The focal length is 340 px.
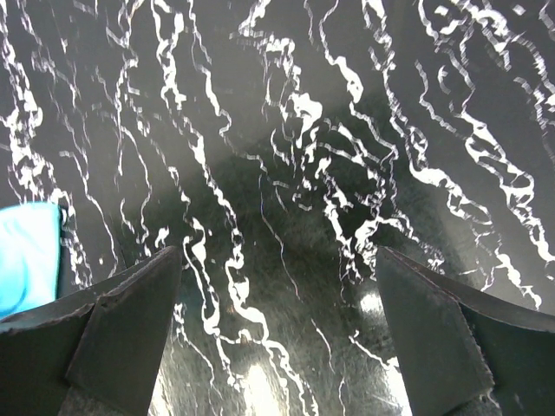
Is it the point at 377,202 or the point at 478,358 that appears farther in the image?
the point at 377,202

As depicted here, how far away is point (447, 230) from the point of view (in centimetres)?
31.5

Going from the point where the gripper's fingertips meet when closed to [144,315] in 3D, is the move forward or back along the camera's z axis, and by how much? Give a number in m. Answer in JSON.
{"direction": "back", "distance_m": 0.039}

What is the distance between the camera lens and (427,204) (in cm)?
32.1

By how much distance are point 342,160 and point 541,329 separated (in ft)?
0.950

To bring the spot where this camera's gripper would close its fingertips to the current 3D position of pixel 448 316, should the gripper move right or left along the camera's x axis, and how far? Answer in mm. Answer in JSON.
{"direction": "right", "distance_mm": 45}

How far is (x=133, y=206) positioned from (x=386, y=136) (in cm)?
28.3

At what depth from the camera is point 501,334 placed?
0.214 feet

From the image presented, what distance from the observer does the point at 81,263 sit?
0.389m

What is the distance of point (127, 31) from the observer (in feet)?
1.350

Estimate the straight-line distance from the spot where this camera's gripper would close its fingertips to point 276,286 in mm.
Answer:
200

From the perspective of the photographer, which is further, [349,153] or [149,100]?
[149,100]

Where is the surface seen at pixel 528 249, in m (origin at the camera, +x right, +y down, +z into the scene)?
(0.221, 0.033, 0.299)

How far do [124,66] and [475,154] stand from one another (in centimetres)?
40.2

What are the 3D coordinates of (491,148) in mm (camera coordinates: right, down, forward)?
(196, -59, 314)

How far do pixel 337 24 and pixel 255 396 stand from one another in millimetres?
392

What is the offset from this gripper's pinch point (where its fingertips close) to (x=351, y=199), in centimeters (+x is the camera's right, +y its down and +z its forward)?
(7.1, -3.1, 18.6)

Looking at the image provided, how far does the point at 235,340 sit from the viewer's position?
0.343 metres

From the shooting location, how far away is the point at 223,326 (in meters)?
0.347

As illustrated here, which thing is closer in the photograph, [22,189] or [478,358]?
[478,358]

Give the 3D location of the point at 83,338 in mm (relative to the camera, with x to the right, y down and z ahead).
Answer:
(-45, 29, 77)

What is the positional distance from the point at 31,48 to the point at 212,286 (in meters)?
0.396

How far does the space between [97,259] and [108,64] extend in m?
0.236

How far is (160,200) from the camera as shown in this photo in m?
0.377

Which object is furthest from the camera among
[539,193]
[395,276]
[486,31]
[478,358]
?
[486,31]

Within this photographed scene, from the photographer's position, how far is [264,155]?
1.176 feet

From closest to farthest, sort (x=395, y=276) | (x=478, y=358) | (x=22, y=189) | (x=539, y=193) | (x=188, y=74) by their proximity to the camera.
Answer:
(x=478, y=358), (x=395, y=276), (x=539, y=193), (x=188, y=74), (x=22, y=189)
